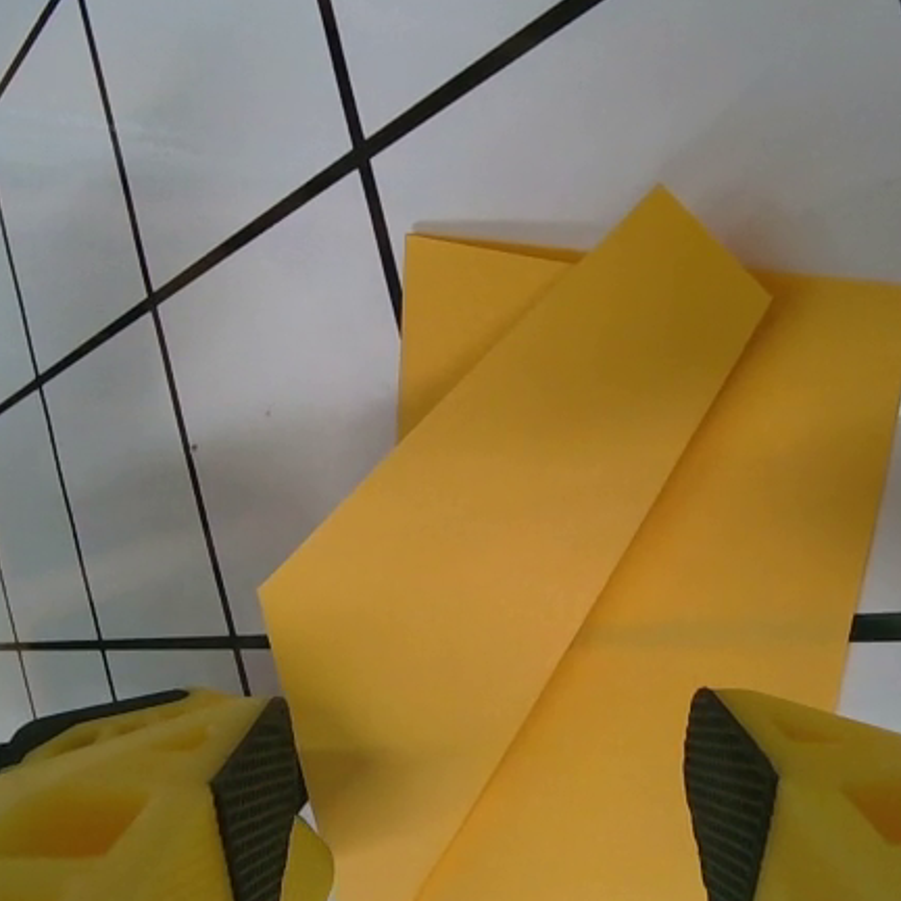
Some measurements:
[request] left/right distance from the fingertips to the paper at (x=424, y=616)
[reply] 1.1 cm left.
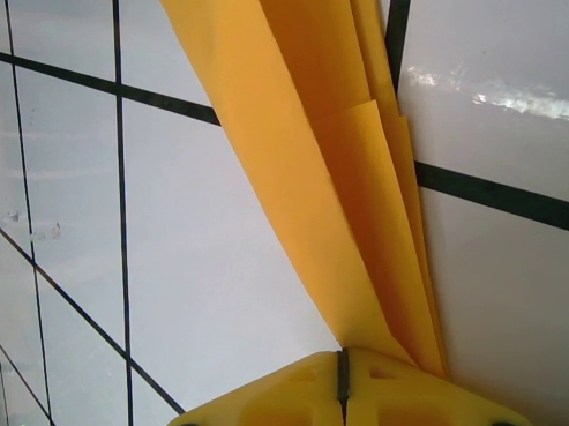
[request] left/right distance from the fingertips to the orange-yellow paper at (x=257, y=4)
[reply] 1.6 cm left.
